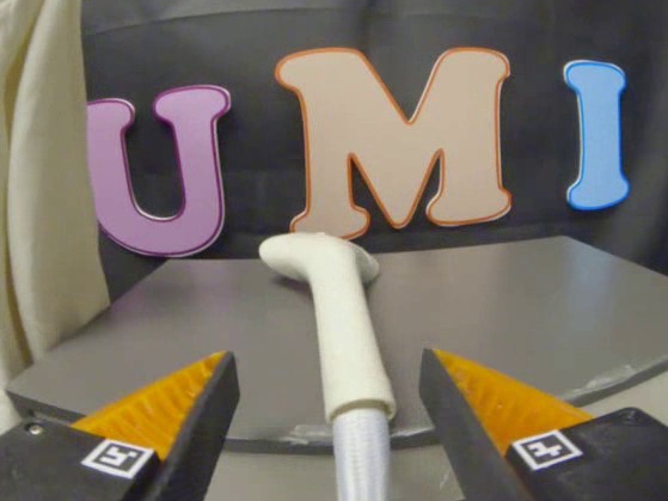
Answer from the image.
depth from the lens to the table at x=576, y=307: 262 mm.
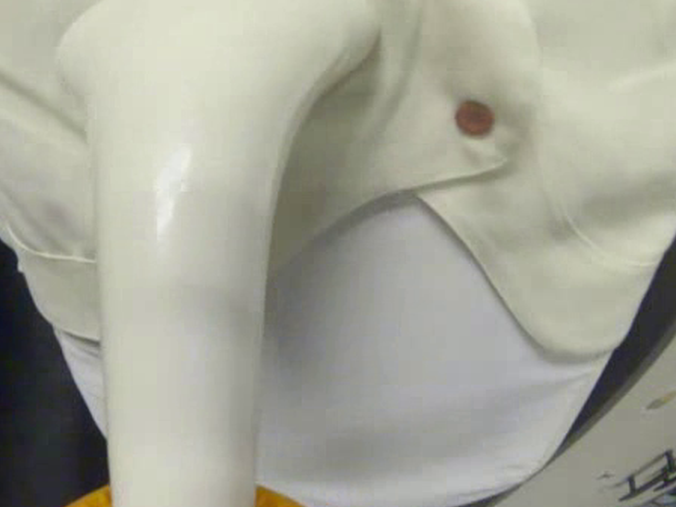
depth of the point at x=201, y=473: 88 mm.
